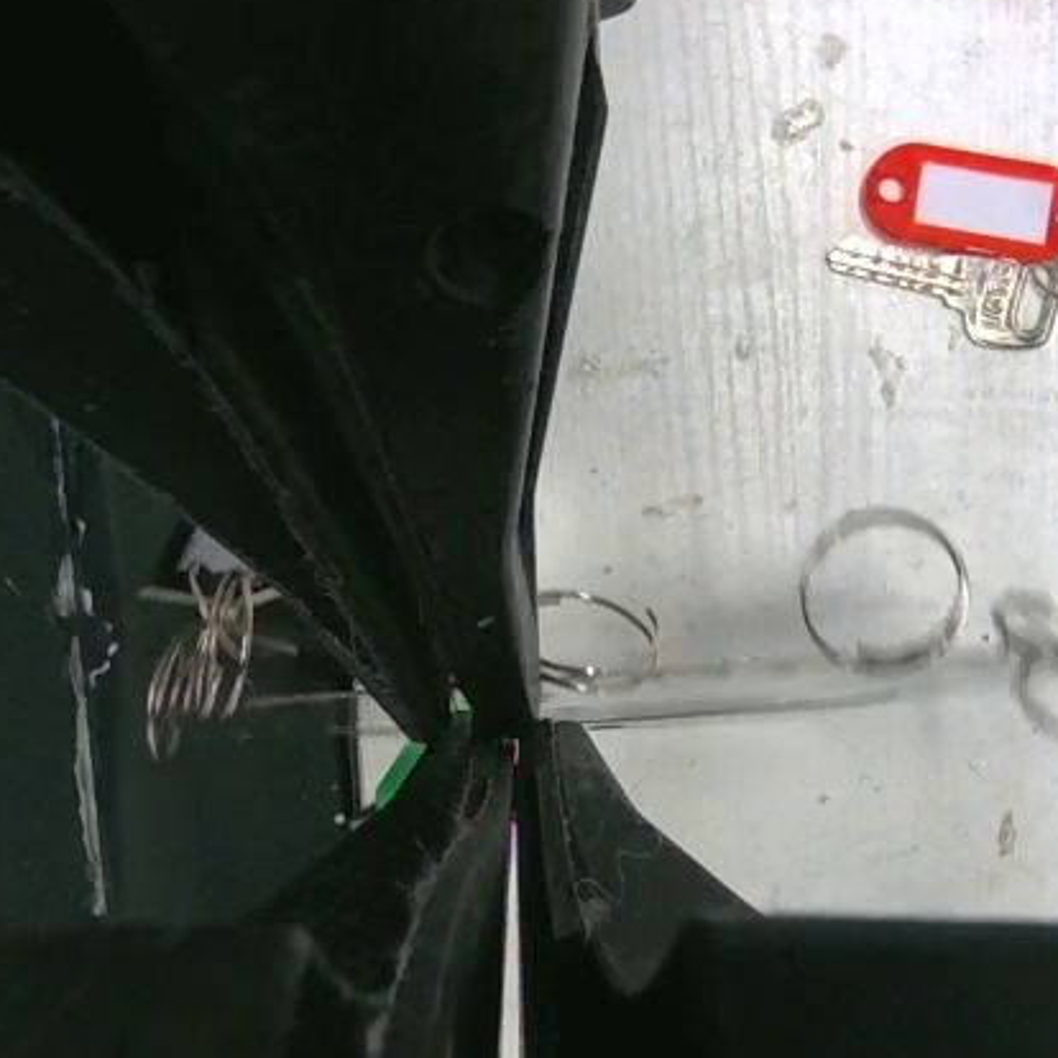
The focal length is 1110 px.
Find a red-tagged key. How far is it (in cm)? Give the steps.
Position in the image: (957, 200)
Edges: (965, 251), (981, 155)
Apparent span = sqrt((981 - 965)^2 + (251 - 155)^2) = 97 px
True span ≈ 2.1 cm
Depth = focal length * true span / apparent span = 1110 * 2.1 / 97 = 24.0 cm
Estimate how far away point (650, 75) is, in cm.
24.8
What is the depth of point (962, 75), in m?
0.246
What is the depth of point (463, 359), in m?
0.081
